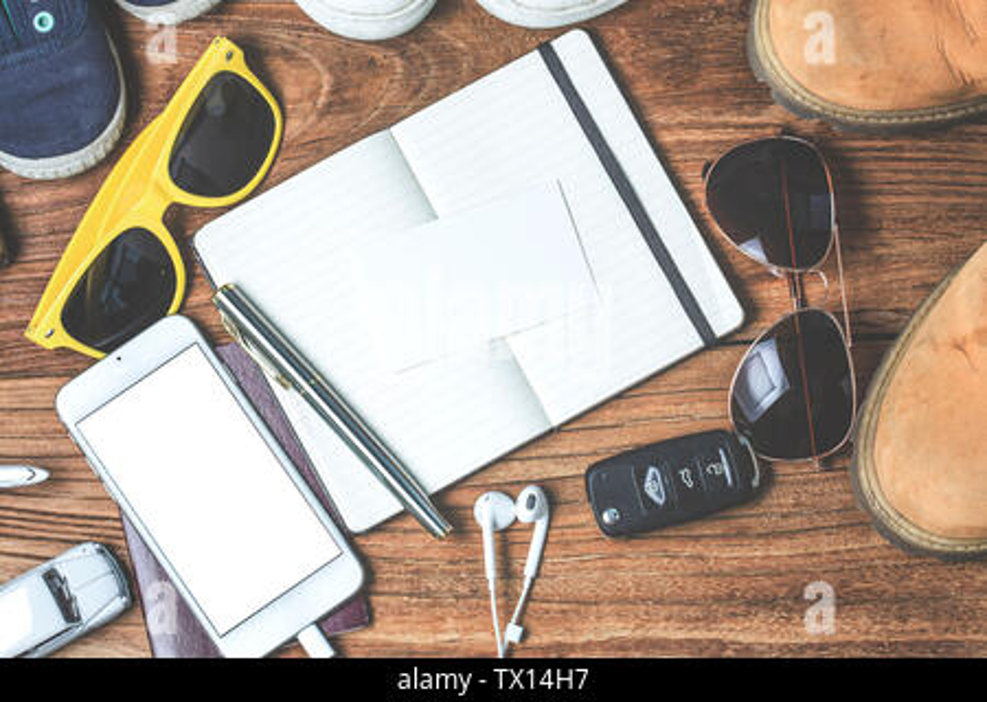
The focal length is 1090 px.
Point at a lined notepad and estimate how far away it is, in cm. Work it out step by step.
Position in the image: (446, 185)
Edge pixels: (301, 347), (674, 189)
Span in pixels = sqrt((674 - 301)^2 + (347 - 189)^2) = 405 px
True span ≈ 17.2 cm
Distance = focal length * true span / span in pixels = 1090 * 17.2 / 405 = 46.3 cm
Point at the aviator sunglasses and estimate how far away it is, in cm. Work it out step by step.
Position in the image: (806, 338)
Edge pixels: (770, 141), (806, 457)
Span in pixels = sqrt((806 - 770)^2 + (457 - 141)^2) = 318 px
True span ≈ 13.4 cm
Distance = focal length * true span / span in pixels = 1090 * 13.4 / 318 = 45.9 cm
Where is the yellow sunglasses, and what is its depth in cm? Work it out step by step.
Position in the image: (139, 198)
Edge pixels: (60, 347), (251, 73)
Span in pixels = sqrt((251 - 60)^2 + (347 - 73)^2) = 334 px
True span ≈ 14.1 cm
Distance = focal length * true span / span in pixels = 1090 * 14.1 / 334 = 46.0 cm
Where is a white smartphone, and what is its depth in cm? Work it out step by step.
Position in the image: (211, 488)
Edge pixels: (115, 352), (303, 628)
Span in pixels = sqrt((303 - 115)^2 + (628 - 352)^2) = 334 px
True span ≈ 14.1 cm
Distance = focal length * true span / span in pixels = 1090 * 14.1 / 334 = 46.0 cm
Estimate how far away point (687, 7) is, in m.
0.47
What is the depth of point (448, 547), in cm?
46.4
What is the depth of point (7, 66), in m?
0.45
